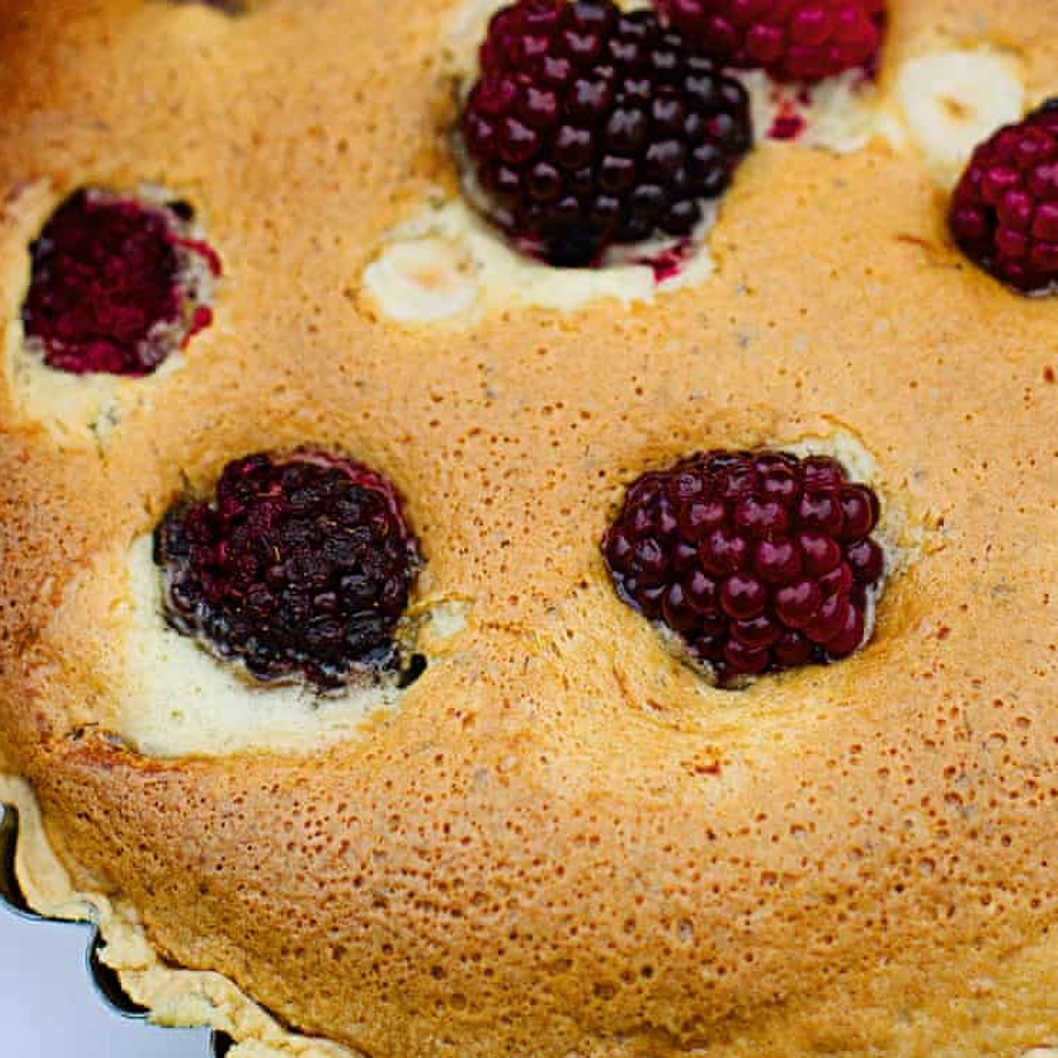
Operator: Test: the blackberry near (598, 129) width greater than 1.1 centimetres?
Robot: yes
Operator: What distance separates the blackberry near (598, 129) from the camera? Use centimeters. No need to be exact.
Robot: 30
